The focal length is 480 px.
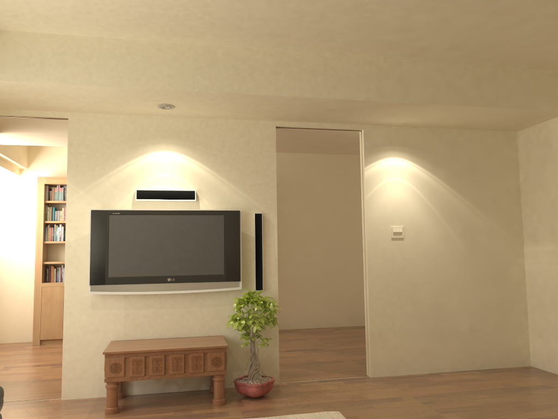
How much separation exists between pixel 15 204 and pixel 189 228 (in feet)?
13.9

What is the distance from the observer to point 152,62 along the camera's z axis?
3.92 metres

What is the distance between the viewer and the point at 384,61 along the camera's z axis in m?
4.36

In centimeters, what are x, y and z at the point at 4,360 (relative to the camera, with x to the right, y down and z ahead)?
(-337, 185, 592)

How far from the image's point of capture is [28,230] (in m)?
7.33

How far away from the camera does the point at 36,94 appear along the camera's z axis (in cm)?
398

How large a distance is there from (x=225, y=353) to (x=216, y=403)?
1.36 ft

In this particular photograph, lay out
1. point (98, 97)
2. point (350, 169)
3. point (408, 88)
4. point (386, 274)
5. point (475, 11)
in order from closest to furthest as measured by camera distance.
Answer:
point (475, 11) < point (98, 97) < point (408, 88) < point (386, 274) < point (350, 169)

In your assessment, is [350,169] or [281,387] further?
[350,169]

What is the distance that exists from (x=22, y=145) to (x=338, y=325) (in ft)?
18.7

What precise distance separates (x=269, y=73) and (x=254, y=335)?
2424 millimetres

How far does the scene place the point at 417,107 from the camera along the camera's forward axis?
177 inches

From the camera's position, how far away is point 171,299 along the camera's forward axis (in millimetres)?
4543

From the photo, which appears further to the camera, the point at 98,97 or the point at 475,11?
the point at 98,97

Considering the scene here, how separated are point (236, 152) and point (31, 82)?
74.0 inches

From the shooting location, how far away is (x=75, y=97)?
4.08 meters

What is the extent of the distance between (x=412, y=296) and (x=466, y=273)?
0.67 m

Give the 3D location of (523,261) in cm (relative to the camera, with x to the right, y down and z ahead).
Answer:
(272, 57, 537)

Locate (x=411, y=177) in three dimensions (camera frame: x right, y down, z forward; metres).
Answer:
(1.41, -0.35, 5.17)

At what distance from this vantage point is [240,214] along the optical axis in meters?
4.65

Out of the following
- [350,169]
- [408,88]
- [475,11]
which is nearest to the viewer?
[475,11]

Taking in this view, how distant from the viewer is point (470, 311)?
17.0ft
